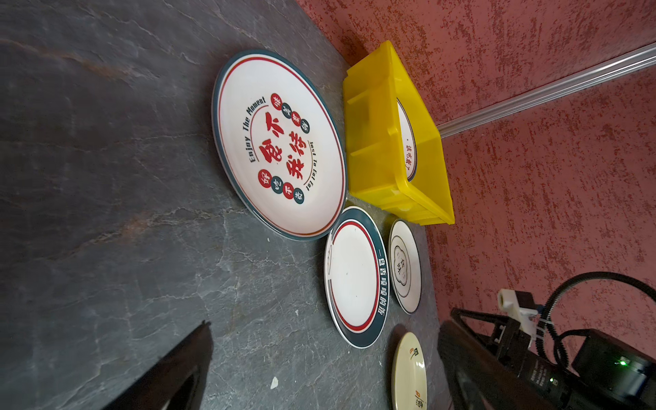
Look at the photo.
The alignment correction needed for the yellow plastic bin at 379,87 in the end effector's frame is 0.09 meters right and 0.08 meters up.
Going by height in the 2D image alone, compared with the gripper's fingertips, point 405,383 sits lower.
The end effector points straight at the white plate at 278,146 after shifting 0.05 meters left and 0.02 meters up.
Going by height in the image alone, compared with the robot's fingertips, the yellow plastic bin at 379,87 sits higher.
